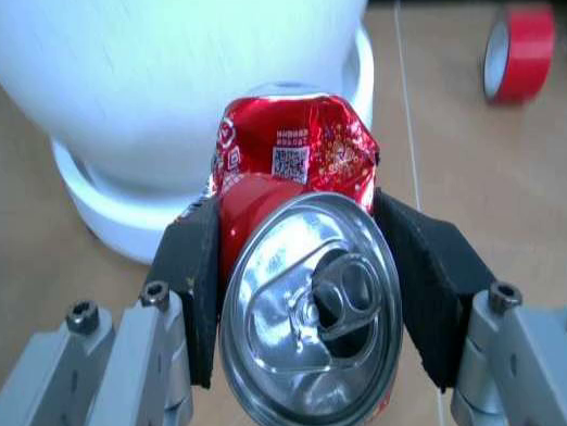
For the dented red can at (295, 148) versus pixel (227, 403), closer to the camera is the dented red can at (295, 148).
Pixel (118, 110) has a depth from the camera of 23.2 cm.
The distance from the camera to pixel (85, 250) is 41.9 cm.
